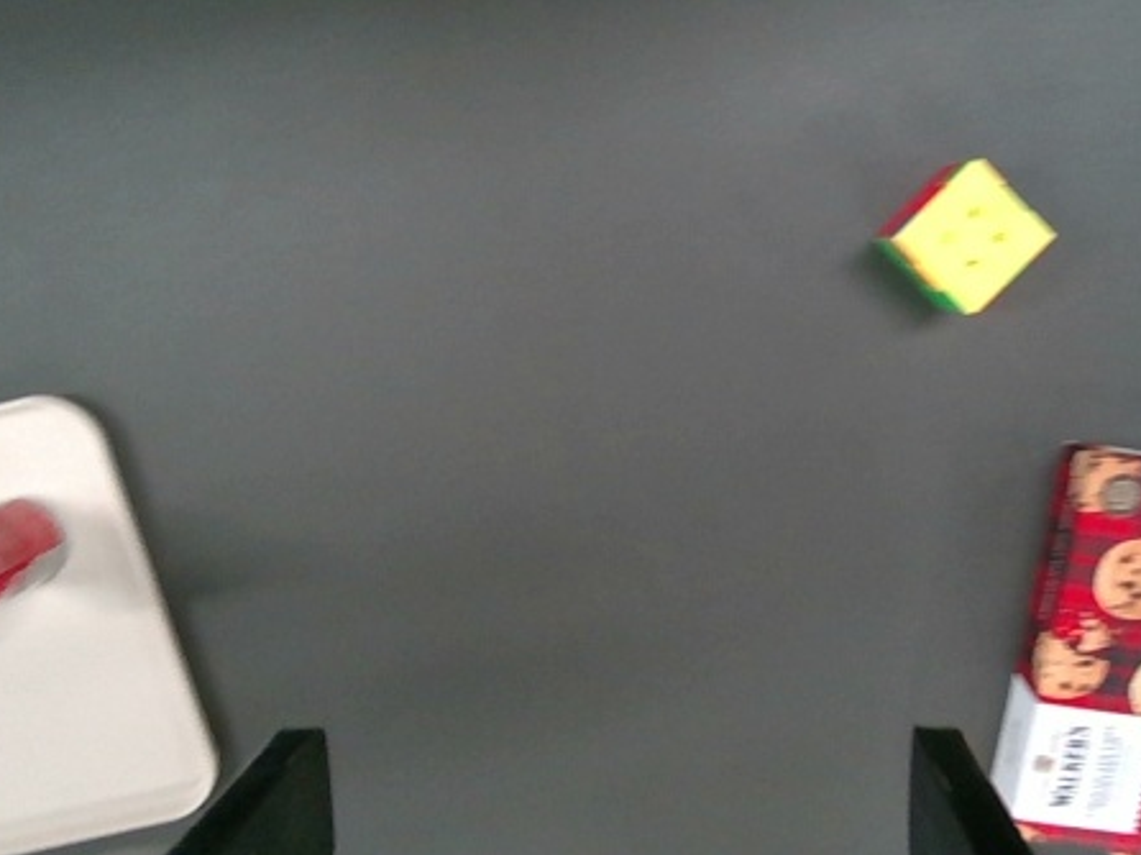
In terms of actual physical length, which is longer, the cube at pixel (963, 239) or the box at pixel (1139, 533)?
The box
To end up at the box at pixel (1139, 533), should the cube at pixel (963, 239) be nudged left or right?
Right
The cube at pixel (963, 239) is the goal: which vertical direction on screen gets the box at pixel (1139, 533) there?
Up
